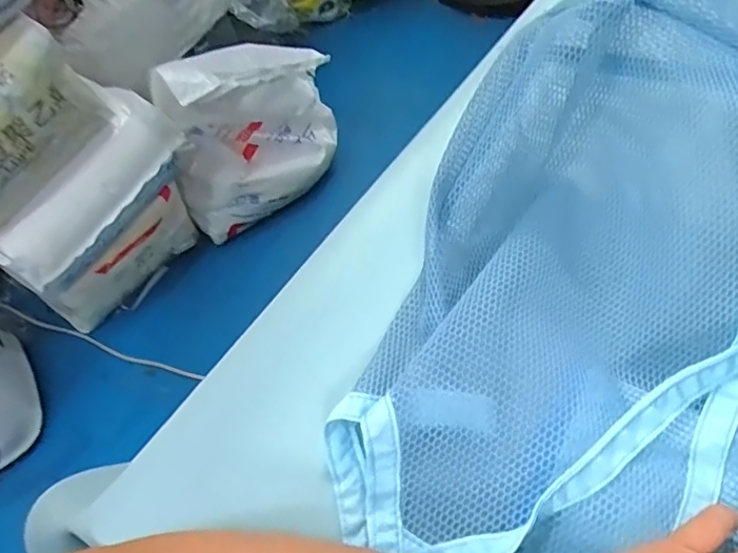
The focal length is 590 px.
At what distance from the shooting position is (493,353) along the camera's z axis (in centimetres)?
35.6

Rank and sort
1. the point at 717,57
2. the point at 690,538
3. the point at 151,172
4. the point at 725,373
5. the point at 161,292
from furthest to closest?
the point at 161,292, the point at 151,172, the point at 717,57, the point at 725,373, the point at 690,538

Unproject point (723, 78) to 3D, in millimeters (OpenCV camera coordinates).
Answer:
(214, -120, 356)

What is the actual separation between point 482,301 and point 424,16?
1.65 metres

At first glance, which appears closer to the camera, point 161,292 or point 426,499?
point 426,499

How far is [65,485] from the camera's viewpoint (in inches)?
16.75

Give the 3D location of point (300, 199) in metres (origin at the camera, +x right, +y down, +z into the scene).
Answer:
(-0.161, -0.182, 1.388)

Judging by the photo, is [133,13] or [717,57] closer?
[717,57]

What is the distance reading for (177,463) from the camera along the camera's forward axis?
13.92 inches

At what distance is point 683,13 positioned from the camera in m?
0.36

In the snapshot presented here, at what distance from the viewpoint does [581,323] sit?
1.186 ft

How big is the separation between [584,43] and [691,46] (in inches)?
2.45

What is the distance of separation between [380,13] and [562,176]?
153.4 centimetres

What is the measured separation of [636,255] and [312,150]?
1017 millimetres

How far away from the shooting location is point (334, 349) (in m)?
0.42

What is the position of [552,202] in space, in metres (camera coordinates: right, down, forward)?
(0.119, -0.048, 0.384)

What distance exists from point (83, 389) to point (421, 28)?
4.567 feet

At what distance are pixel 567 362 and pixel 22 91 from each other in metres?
0.79

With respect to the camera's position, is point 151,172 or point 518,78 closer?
point 518,78

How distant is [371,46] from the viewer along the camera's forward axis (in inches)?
69.75

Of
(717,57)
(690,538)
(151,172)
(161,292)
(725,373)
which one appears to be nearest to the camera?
(690,538)

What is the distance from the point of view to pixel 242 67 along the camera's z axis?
1086mm

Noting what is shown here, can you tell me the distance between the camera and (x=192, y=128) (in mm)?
1084
